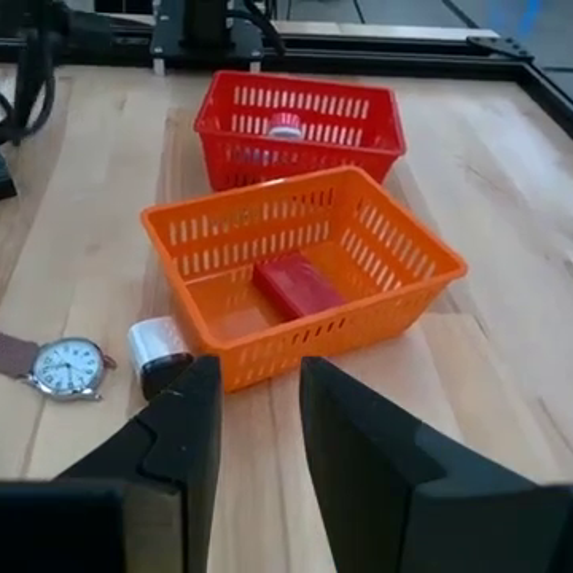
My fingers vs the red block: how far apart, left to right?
0.038m to the right, approximately.
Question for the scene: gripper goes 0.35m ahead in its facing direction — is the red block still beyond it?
nope
